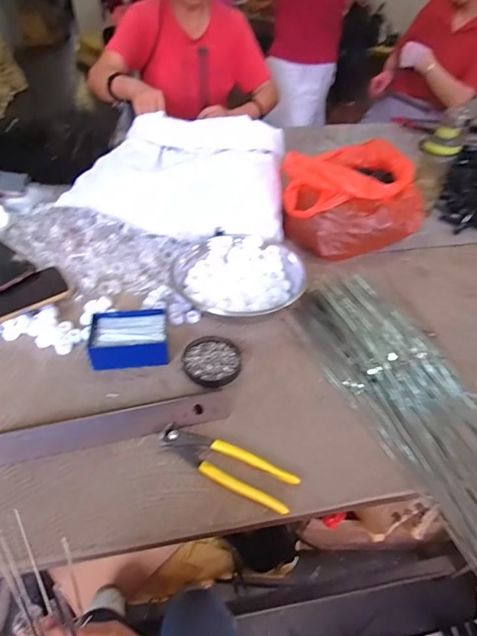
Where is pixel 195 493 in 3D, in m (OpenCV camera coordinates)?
(-0.048, 0.195, 0.430)

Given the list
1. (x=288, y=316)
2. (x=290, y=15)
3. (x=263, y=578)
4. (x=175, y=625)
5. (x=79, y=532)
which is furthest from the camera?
(x=290, y=15)

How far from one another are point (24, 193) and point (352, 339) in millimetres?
785

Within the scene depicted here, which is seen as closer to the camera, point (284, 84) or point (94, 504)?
point (94, 504)

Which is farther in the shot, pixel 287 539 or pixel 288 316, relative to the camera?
pixel 287 539

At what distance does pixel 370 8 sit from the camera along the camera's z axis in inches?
73.18

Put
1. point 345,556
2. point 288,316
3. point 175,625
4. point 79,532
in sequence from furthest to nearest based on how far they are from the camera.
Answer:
point 345,556, point 288,316, point 175,625, point 79,532

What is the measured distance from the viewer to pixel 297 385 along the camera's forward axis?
55.4 cm

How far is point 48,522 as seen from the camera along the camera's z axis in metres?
0.40

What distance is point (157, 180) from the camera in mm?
794

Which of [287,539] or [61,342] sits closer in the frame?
[61,342]

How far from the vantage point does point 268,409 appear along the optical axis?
20.70 inches

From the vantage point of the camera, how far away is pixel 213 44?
1334 mm

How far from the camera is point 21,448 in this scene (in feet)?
1.48

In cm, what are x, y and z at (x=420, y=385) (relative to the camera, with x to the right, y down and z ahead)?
(23.8, 8.9, 52.1)

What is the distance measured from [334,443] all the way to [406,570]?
2.567ft

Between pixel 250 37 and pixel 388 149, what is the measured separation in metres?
0.84

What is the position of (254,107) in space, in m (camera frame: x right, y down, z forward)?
(0.055, -0.736, 1.404)

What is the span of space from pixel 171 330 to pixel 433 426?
387 mm

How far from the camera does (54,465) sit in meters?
0.45

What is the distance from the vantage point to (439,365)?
1.838 ft

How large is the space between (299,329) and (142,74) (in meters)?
1.20

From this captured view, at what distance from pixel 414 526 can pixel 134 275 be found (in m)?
0.82
